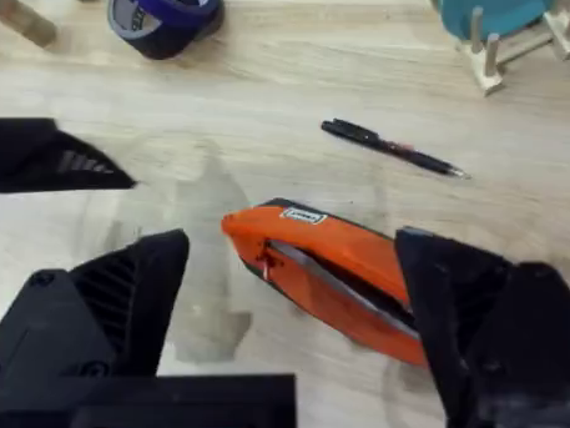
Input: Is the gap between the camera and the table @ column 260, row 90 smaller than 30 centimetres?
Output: no
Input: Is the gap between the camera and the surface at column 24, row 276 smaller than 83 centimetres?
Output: yes
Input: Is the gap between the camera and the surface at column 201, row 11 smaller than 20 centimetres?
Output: no
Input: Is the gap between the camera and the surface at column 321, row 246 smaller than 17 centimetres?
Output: no
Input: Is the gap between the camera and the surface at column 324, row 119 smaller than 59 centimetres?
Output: yes
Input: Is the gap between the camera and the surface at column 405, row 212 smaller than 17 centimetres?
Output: no
